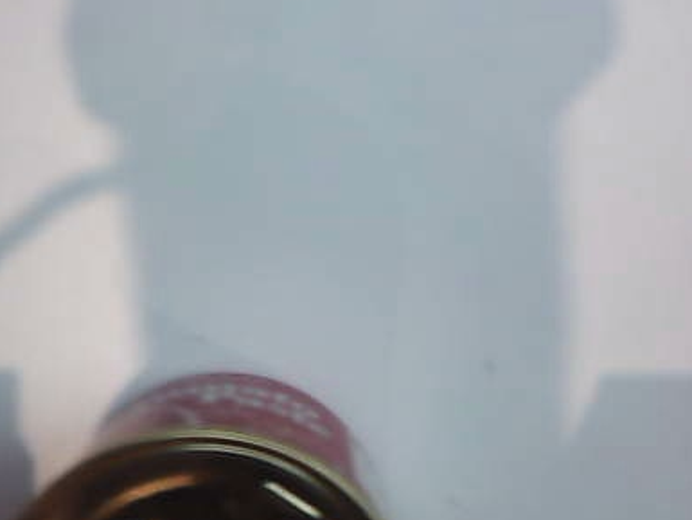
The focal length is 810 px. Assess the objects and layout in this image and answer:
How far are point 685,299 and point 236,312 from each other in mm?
71

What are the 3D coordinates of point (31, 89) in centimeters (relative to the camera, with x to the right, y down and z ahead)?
(-4.8, -2.6, 12.5)

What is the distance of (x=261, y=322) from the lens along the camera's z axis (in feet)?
0.426

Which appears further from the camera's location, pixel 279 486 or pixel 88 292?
pixel 88 292

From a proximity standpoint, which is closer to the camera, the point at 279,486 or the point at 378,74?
the point at 279,486

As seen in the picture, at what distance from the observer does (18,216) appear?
0.415ft

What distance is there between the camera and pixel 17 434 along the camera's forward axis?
0.129m

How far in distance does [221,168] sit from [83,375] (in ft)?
0.132

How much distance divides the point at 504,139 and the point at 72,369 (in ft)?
0.254

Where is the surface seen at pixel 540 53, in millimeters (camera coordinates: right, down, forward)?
(29, -31, 129)

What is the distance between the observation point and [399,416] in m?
0.133

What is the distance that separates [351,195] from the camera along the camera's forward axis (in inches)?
5.08

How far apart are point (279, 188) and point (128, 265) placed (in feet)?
0.088

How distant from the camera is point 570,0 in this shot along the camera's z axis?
12.8 centimetres

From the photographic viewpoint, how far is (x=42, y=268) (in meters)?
0.127

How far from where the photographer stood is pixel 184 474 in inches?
3.79

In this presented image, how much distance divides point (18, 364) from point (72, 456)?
1.7 centimetres

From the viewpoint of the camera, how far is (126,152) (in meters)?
0.127

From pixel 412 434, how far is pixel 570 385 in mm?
27

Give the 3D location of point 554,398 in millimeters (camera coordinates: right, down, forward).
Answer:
(34, 22, 134)
